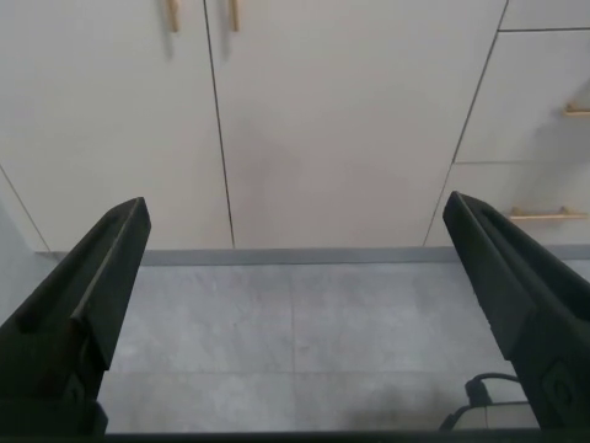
Q: Check whether the surface at (x=140, y=320) lies at a greater depth than the surface at (x=309, y=59). Reply YES or NO.
A: YES
Q: Tell me how far into the scene the surface at (x=314, y=86) sits, measured from the camera.
A: Somewhere near 25 inches.
Q: What's the distance between the surface at (x=140, y=320) and the surface at (x=314, y=86)?
A: Around 25 inches.
Q: At what distance from the camera does the surface at (x=89, y=145) appear?
A: Roughly 27 inches from the viewpoint.
Q: Along the viewing direction, how far away is the surface at (x=118, y=149)?
A: That's 27 inches.
Q: Please report the distance between the lens and the surface at (x=202, y=308).
A: It's 36 inches away.
Q: What distance is there between the surface at (x=202, y=308) and the surface at (x=89, y=145)?
A: Straight line: 17 inches.
Q: What is the distance between the camera and the surface at (x=65, y=230)?
A: 32 inches or so.
